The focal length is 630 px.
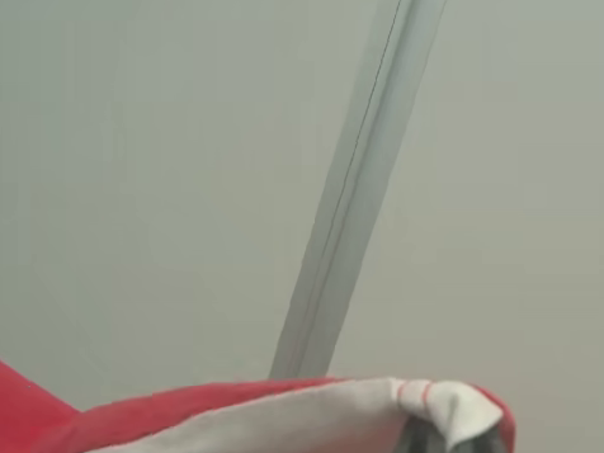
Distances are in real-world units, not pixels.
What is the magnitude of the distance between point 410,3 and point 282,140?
180mm

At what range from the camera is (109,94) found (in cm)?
77.8

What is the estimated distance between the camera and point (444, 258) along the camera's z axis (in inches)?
23.03

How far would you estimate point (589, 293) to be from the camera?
0.523m

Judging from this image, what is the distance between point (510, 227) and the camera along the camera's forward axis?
56.4cm

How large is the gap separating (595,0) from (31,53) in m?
0.614

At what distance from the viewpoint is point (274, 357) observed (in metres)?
0.652

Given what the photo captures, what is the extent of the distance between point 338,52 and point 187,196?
0.215 m

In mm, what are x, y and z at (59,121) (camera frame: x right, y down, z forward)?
(-263, -109, 800)

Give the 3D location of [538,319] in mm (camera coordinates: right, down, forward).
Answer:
(210, 79, 537)

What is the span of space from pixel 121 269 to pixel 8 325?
165mm

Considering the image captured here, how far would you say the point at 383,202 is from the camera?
2.039ft

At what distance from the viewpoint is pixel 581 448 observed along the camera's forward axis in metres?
0.499

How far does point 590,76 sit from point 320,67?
26.3 centimetres

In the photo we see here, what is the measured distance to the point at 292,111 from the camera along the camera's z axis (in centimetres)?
68.4

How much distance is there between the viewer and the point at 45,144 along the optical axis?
0.804 m

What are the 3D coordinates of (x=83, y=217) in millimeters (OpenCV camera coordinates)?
(-236, -4, 769)

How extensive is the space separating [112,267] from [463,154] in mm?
401
